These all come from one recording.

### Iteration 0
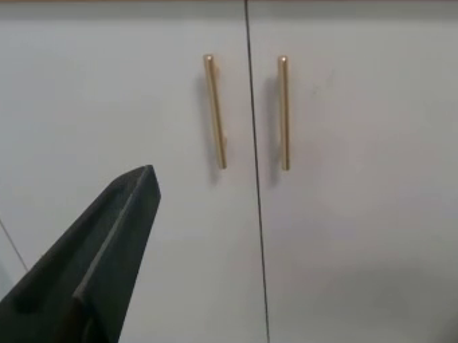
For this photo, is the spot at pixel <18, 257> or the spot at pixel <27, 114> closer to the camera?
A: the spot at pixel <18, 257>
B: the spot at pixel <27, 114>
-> B
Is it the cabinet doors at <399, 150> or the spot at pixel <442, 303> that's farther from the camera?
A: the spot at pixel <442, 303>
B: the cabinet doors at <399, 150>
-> A
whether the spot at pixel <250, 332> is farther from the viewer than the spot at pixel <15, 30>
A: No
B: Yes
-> B
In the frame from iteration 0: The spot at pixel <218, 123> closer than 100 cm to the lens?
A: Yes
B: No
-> A
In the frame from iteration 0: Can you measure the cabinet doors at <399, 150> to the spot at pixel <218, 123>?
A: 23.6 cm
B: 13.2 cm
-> A

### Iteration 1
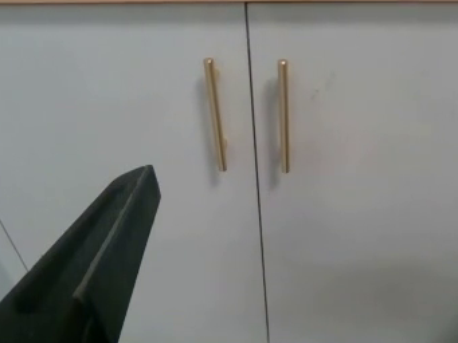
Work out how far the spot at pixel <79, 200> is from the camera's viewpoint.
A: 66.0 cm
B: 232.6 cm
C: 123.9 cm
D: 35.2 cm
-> A
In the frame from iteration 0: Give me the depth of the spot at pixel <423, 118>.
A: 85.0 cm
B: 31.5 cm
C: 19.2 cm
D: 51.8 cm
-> D

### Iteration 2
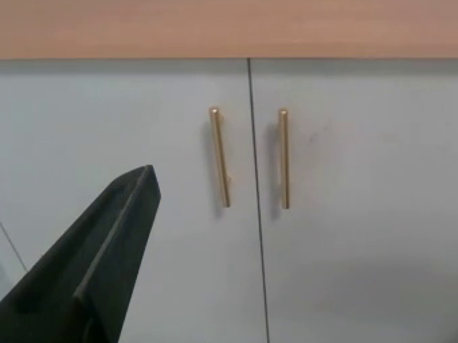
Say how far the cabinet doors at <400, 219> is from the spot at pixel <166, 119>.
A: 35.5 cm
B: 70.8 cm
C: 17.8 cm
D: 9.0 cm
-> A

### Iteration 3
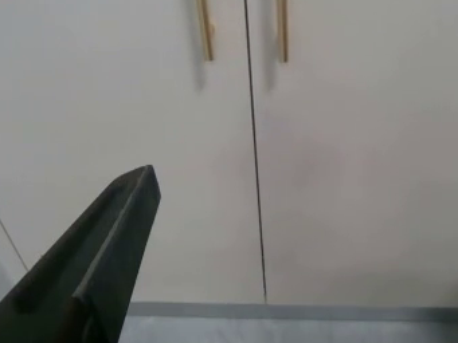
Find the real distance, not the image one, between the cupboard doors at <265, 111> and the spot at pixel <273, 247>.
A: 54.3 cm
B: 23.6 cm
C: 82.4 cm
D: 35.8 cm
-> B

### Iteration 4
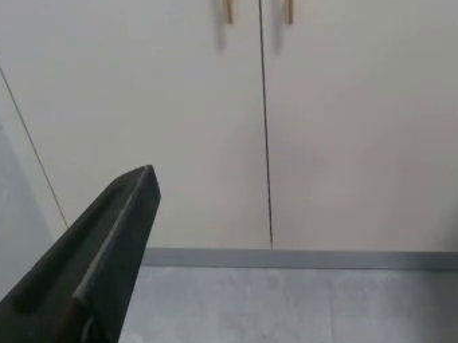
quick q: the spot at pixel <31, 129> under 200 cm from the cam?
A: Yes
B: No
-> A
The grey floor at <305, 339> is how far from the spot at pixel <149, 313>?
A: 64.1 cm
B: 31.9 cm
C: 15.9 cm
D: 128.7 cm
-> B
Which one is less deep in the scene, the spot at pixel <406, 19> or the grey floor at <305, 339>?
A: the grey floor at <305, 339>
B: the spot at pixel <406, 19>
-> B
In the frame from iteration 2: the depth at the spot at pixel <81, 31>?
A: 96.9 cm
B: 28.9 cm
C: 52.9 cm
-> C
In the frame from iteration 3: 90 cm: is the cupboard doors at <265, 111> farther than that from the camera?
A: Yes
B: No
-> B
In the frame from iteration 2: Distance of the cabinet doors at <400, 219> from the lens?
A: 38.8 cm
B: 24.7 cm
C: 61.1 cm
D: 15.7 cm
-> C
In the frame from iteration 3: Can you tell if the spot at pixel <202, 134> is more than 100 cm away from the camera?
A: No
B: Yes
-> A
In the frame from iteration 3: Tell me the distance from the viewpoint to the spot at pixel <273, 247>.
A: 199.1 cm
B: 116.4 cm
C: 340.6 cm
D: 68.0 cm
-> D
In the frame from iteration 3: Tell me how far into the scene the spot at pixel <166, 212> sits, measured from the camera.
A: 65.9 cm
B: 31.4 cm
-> A
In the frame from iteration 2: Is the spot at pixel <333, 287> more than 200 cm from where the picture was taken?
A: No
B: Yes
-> A
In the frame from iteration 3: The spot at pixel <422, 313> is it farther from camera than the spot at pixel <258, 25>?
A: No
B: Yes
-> B
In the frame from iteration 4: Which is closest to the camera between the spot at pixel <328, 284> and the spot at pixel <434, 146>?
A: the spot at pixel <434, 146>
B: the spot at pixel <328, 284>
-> A
